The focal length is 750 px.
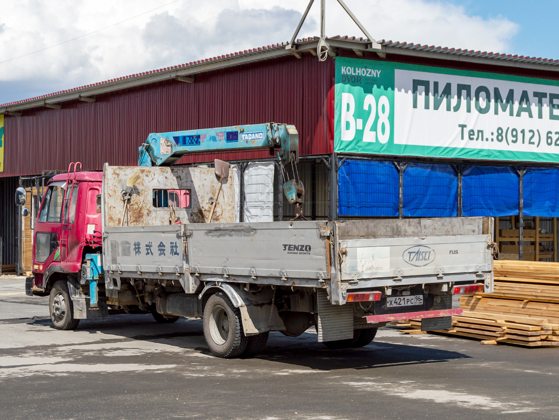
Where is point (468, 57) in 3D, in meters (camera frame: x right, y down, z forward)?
(5.34, -4.29, 21.29)

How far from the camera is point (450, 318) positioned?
1009cm

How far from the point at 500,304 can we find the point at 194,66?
12.9 m

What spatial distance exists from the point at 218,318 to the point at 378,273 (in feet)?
8.88

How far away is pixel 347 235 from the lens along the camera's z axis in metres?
9.31

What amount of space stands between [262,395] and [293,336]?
292cm

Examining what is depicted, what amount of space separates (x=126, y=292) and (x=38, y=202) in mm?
16921

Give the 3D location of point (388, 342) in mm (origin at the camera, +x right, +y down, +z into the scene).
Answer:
(1742, 2121, 12054)

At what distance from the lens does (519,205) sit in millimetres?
22702

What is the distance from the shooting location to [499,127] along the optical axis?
22365mm

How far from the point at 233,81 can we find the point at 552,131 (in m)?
10.0

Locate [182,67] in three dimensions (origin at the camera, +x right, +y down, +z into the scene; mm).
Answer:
(-2985, -4368, 23011)

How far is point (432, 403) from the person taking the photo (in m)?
7.48

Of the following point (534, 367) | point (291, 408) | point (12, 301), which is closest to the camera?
point (291, 408)

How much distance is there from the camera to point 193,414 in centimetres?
698

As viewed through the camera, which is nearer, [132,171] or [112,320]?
[132,171]

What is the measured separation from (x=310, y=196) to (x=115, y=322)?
33.7 ft

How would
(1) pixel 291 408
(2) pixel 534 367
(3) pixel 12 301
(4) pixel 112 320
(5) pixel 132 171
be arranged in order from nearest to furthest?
(1) pixel 291 408, (2) pixel 534 367, (5) pixel 132 171, (4) pixel 112 320, (3) pixel 12 301

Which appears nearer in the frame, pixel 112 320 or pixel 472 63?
pixel 112 320

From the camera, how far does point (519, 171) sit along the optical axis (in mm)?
22843

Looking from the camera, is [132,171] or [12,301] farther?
[12,301]

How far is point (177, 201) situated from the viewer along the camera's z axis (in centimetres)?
1328

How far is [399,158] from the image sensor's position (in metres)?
20.7
